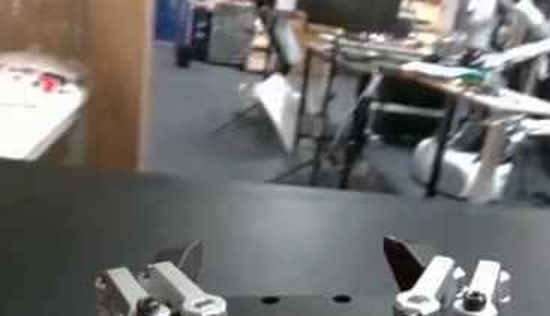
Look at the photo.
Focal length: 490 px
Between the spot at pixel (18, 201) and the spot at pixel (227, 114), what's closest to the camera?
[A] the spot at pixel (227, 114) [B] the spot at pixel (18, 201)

[B] the spot at pixel (18, 201)

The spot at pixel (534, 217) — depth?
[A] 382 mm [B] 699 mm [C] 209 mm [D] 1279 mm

[B] 699 mm

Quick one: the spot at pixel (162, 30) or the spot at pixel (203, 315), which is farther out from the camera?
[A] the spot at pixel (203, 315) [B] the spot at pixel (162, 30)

[B] the spot at pixel (162, 30)

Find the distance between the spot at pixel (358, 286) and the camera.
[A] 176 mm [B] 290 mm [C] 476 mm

[C] 476 mm

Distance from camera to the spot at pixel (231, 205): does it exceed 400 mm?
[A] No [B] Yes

[B] Yes

